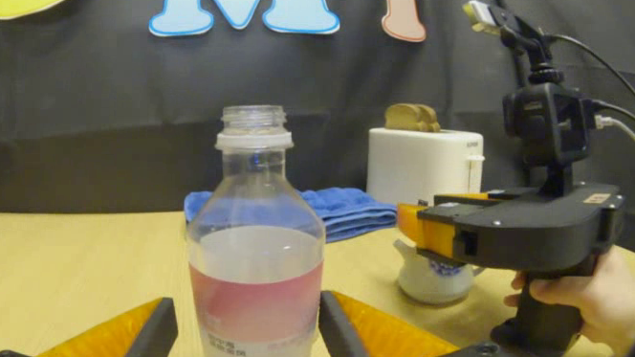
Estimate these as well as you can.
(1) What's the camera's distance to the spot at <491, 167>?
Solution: 62.4 centimetres
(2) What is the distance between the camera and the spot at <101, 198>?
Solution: 46.1 centimetres
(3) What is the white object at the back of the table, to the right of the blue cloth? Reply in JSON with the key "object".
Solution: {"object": "toaster"}
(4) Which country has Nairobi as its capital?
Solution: Nairobi is the capital of Kenya.
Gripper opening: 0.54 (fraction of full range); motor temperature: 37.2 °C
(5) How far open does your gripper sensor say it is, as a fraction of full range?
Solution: 0.54 of full range
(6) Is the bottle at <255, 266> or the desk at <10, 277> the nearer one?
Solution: The bottle
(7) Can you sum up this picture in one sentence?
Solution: A clear, uncapped bottle stands between my orange gripper fingers on a light wooden table, with a toaster, a blue cloth and a second, hand-held gripper beyond it.
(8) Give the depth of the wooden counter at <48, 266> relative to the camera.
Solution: 26.2 centimetres
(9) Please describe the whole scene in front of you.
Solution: I'm looking across a light wood tabletop at a clear plastic bottle without a cap, with my orange and black gripper fingers on either side of it. Behind it are a folded blue cloth, a white toaster with bread in it and a small white pot, and at the right a person's hand holds another black and orange gripper with a camera mounted on it. The backdrop is dark, with parts of colourful letter shapes along the top.
